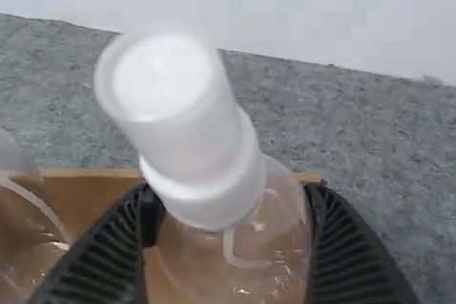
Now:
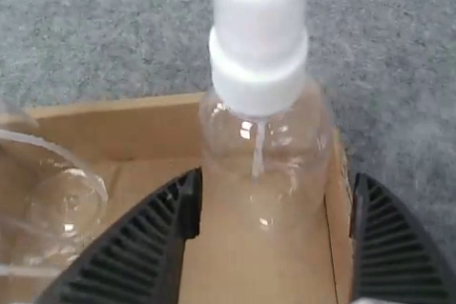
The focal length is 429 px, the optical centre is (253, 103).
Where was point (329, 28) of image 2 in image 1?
[329, 136]
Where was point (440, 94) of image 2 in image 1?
[435, 210]
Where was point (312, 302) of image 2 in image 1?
out of view
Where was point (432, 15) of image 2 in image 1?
[427, 137]
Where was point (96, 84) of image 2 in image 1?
[100, 161]
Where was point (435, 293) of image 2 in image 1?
on the gripper
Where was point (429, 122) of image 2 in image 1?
[424, 236]
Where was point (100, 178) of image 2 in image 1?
hidden
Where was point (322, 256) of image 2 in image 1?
out of view
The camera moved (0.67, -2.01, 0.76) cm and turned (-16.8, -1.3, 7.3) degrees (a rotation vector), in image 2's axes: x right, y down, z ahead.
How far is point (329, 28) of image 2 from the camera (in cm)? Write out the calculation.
Match in image 1: (329, 136)
Lens distortion: small
Without the rotation = (329, 136) rotated by (16.8, 1.3, -7.3) degrees = (337, -2)
Parallax in y = -2 - 28 = -30 px
Pixels from centre = -2 - 103 = -105 px
Depth = (focal length * move down - pixels from centre * move ahead) / parallax = (429 * (-2.01) - (-105) * 0.76) / (-30) = (-862.29 - (-79.8)) / (-30) = -782.49 / (-30) = 26.1 cm
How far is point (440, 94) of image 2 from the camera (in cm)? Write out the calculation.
Match in image 1: (435, 210)
Lens distortion: small
Without the rotation = (435, 210) rotated by (16.8, 1.3, -7.3) degrees = (447, 59)
Parallax in y = 59 - 94 = -35 px
Pixels from centre = 59 - 103 = -44 px
Depth = (focal length * move down - pixels from centre * move ahead) / parallax = (429 * (-2.01) - (-44) * 0.76) / (-35) = (-862.29 - (-33.44)) / (-35) = -828.85 / (-35) = 23.7 cm
